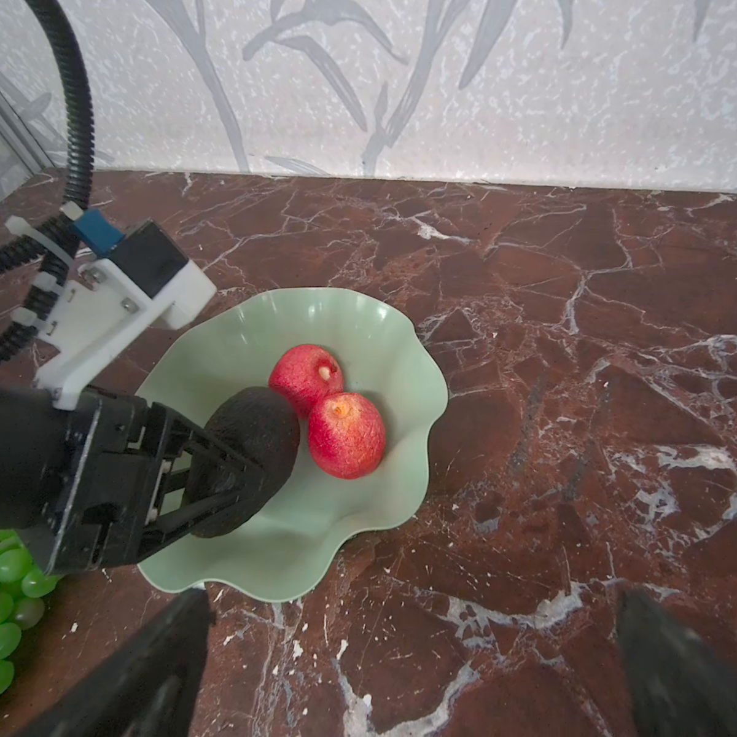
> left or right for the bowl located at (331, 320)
Easy: left.
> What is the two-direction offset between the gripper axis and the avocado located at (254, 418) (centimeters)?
It's 9.4 centimeters to the left and 5.6 centimeters down in the gripper's frame.
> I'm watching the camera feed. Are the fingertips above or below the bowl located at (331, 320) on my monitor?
In the image, the fingertips are below the bowl located at (331, 320).
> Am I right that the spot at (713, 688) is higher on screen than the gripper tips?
No.
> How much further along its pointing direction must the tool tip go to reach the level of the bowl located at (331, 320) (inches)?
Around 10.5 inches to go.
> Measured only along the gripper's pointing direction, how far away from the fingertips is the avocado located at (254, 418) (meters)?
About 0.162 meters.
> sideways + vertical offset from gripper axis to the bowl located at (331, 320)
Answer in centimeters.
The in-plane displacement from the gripper axis to the bowl located at (331, 320) amounts to 6.0 centimeters to the left and 3.4 centimeters down.
